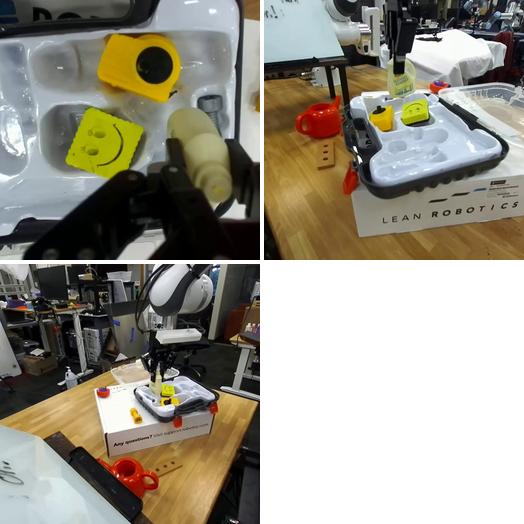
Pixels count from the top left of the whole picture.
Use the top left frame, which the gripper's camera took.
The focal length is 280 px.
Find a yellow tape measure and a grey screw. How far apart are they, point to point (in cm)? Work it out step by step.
Yellow tape measure: at (134, 61), depth ≈ 22.1 cm
Grey screw: at (209, 103), depth ≈ 22.8 cm
Offset in the image plane ≈ 6.9 cm
Depth offset = 22.8 - 22.1 = 0.7 cm
Total distance = √(offset in the image plane² + depth offset²) = √(6.9² + 0.7²) = 6.9 cm
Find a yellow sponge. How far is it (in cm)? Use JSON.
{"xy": [107, 141], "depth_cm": 22.5}
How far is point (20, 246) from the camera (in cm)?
27.0
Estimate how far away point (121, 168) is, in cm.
22.4
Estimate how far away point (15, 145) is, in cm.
24.4
